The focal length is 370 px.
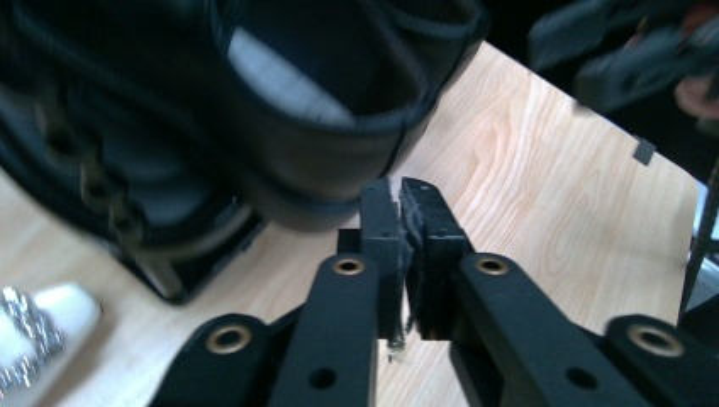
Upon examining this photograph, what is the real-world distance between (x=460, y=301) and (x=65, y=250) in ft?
0.99

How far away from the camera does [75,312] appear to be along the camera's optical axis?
22.2 cm

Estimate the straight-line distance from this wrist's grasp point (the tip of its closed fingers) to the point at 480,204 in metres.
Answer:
0.29

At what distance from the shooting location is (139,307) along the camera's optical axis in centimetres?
25.9

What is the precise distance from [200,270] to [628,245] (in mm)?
422

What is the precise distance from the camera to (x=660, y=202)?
43.6 cm

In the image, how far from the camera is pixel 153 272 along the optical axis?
0.22 meters

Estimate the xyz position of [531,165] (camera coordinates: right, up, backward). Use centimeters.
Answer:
(19.6, 4.4, -41.9)

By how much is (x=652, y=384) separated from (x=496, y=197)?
34.9 centimetres

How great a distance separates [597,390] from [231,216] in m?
0.18

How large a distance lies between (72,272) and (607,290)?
459 millimetres

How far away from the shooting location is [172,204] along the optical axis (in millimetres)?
185

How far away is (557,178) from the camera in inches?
16.44

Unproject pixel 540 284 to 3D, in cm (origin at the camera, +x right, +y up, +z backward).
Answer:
(16.9, -7.5, -34.3)

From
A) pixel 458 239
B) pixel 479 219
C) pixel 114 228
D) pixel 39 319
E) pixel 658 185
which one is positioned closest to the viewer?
pixel 458 239

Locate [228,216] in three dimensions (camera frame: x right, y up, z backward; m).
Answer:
(-0.071, -0.007, -0.199)

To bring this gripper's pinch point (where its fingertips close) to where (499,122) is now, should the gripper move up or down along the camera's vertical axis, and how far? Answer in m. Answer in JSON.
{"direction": "up", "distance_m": 0.099}

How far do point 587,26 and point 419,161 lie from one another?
204mm

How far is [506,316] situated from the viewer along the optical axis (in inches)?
2.34

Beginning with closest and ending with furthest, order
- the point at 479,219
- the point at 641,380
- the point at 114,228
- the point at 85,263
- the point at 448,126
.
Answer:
the point at 641,380, the point at 114,228, the point at 85,263, the point at 479,219, the point at 448,126

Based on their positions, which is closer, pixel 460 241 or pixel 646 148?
pixel 460 241

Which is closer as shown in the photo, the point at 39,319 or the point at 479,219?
the point at 39,319

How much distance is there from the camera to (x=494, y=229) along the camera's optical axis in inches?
14.25

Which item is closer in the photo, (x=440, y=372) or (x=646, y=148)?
(x=440, y=372)

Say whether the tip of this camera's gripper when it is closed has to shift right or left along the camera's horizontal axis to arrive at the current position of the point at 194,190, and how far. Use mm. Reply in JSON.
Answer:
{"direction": "left", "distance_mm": 95}

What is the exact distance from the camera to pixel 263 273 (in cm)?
29.1

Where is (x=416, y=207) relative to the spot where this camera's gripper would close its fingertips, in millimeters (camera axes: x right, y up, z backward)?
(5, 1, 18)
